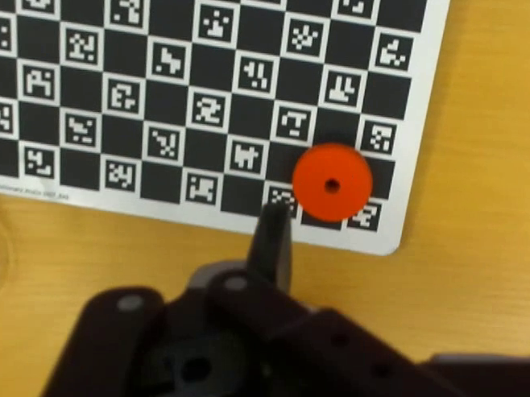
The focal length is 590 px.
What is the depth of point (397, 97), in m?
0.268
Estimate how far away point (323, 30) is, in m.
0.260
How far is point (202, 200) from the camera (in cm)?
28.9
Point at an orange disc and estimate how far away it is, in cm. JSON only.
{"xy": [332, 181], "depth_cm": 27.8}
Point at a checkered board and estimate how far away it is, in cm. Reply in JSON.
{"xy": [124, 20], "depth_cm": 26.4}
